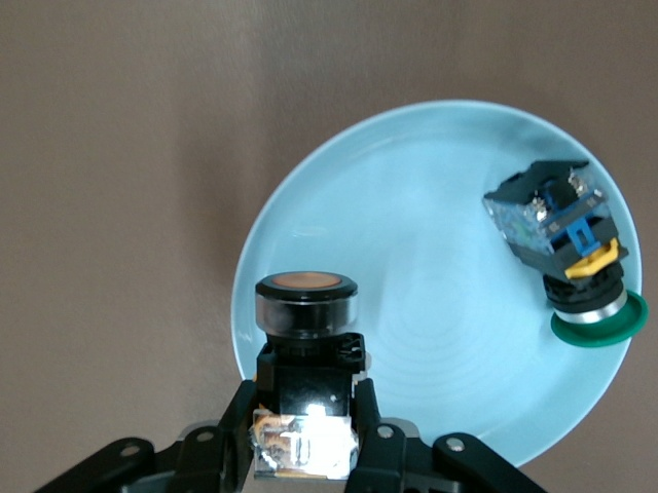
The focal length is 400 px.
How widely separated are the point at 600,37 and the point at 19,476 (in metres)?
0.349

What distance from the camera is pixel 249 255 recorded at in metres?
0.166

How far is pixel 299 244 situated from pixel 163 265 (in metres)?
0.063

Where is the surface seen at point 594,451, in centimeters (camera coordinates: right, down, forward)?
(15.1, 11.6, 22.8)

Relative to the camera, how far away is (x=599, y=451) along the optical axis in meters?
0.228

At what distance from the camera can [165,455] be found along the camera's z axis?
11.7 cm

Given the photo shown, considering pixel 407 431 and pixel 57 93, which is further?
pixel 407 431

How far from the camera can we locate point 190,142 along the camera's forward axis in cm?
17.0

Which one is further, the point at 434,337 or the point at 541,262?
the point at 434,337

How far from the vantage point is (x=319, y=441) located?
12.5cm

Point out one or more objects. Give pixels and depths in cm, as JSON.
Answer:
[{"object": "blue plate", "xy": [412, 266], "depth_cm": 18.9}, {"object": "orange switch", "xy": [305, 307], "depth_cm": 12.5}]

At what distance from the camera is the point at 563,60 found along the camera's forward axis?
0.565 feet

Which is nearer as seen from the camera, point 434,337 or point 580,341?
point 580,341

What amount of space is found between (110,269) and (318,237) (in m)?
0.096

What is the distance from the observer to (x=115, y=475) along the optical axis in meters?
0.099

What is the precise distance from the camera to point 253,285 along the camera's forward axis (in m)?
0.178

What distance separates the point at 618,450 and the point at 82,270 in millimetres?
303

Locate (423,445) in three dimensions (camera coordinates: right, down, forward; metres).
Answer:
(0.027, 0.058, 0.118)
